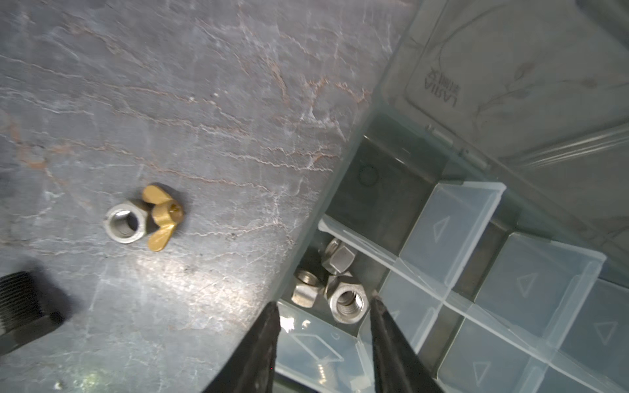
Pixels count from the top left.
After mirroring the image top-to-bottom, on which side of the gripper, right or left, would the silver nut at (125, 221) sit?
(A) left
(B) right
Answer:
A
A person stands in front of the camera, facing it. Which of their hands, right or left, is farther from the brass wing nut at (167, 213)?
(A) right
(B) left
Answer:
B
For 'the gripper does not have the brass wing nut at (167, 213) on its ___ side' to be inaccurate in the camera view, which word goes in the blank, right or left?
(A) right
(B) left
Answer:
B
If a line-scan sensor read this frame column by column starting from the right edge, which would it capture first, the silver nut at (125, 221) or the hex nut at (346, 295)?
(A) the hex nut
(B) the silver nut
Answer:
A
